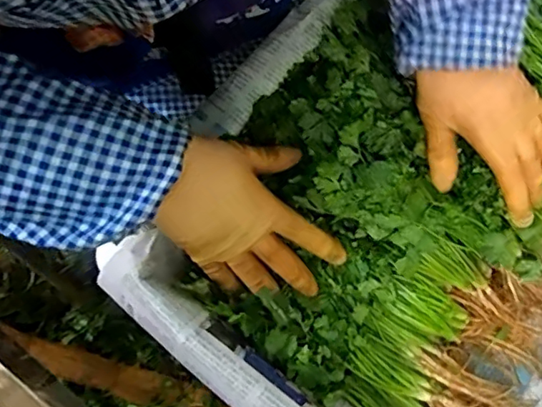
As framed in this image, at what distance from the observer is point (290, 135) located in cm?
46.7

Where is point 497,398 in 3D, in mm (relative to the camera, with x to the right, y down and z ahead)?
(220, 189, 481)

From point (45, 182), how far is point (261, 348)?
21.2 centimetres

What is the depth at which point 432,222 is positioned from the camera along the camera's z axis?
16.90 inches

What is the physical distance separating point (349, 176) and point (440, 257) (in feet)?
0.370

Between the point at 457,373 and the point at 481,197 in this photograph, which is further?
the point at 457,373

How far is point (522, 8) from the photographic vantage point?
343 mm

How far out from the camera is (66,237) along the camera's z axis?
1.256 feet

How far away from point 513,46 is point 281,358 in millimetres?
315

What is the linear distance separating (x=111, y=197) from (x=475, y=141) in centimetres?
26.2

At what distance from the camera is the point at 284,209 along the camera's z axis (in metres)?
0.432

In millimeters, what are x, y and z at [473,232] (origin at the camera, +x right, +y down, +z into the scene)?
(180, 26, 437)

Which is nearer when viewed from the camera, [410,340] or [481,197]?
[481,197]

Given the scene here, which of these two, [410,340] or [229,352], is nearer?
[229,352]

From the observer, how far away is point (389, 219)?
1.408 feet

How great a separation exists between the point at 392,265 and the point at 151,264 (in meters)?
0.204

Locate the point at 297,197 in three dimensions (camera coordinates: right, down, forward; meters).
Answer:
(0.026, -0.005, 0.446)

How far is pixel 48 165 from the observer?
14.00 inches

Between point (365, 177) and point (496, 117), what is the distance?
118 millimetres

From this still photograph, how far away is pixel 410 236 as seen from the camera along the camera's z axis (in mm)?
437

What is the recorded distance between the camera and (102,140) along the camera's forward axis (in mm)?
363
